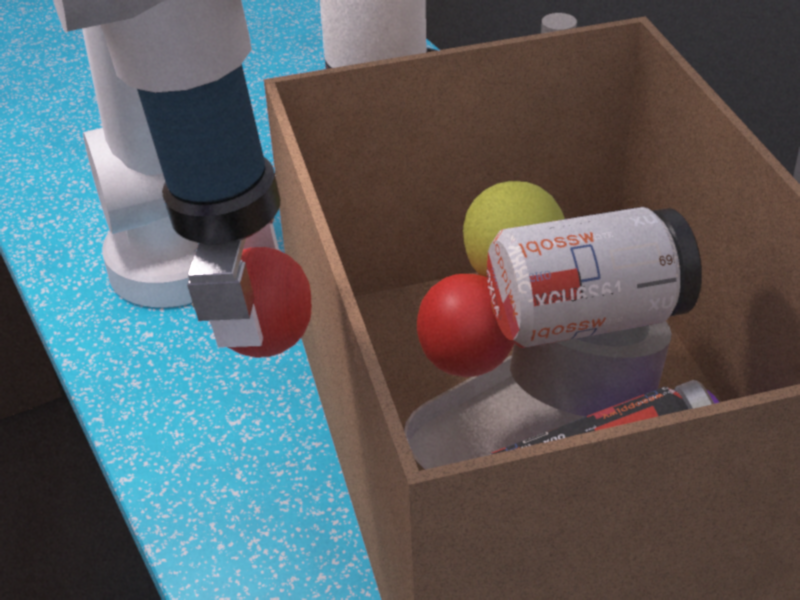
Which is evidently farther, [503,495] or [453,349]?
[453,349]

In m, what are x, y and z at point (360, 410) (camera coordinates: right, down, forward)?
(-0.023, 0.065, 0.695)

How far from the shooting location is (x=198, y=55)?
0.53m

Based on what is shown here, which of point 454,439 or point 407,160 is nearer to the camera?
point 454,439

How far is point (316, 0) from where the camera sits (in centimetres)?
143.5

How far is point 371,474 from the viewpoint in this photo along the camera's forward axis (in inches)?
27.71

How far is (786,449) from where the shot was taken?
635 mm

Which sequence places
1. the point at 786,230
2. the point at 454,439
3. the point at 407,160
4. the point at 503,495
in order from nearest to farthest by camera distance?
the point at 503,495 < the point at 786,230 < the point at 454,439 < the point at 407,160

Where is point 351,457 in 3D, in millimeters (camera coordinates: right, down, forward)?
(-32, 105, 790)

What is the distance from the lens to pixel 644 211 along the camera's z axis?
2.465 ft

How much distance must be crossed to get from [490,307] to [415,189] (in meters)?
0.21

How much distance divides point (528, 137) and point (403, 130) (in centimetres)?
10.7

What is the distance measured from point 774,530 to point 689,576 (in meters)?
0.06

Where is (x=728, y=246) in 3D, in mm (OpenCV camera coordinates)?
(233, -38, 843)

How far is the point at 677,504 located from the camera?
0.64m

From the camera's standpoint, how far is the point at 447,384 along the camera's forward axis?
928 millimetres

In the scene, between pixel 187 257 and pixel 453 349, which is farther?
pixel 187 257

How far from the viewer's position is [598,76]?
934mm

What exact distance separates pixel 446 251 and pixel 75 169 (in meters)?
0.41

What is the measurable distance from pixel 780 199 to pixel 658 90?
18.1 centimetres

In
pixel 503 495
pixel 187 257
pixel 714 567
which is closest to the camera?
pixel 503 495

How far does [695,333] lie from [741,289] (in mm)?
97

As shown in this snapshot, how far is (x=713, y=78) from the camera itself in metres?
3.02
